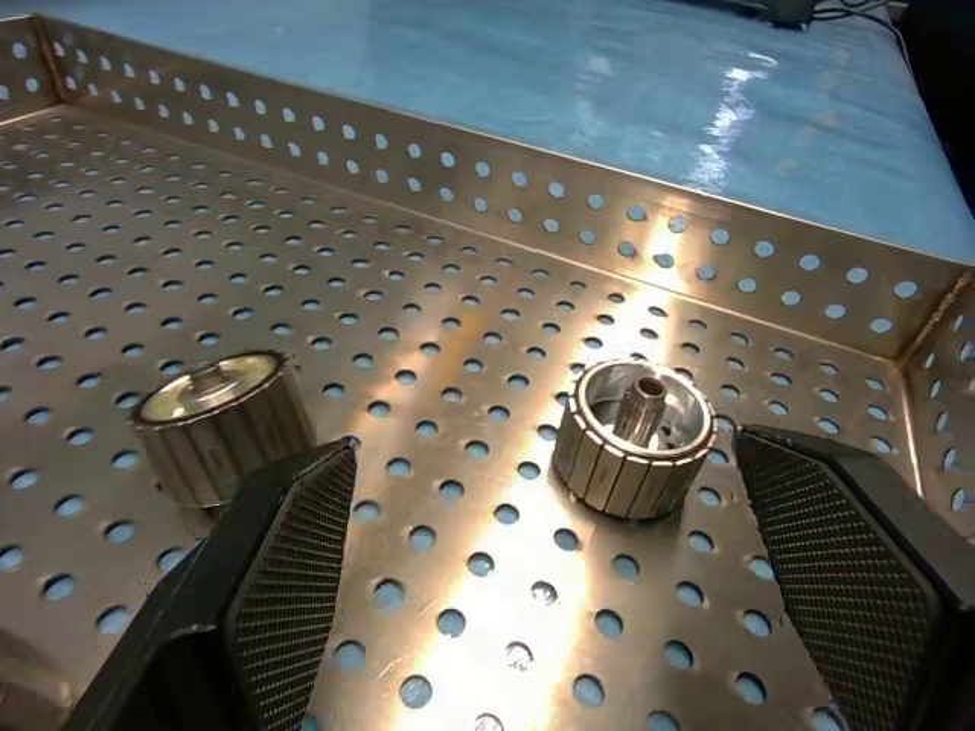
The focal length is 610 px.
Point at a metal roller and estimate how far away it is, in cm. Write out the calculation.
Position in the image: (634, 440)
Endpoints: (599, 510), (665, 367)
Size in the image = √((665 − 599)² + (510 − 367)²) = 157 px
Actual size ≈ 4.0 cm
Depth = focal length × actual size / size in the image = 610 × 4.0 / 157 = 15.5 cm
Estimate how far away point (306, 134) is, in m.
0.26
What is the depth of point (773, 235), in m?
0.20
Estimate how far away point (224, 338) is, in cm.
18.9
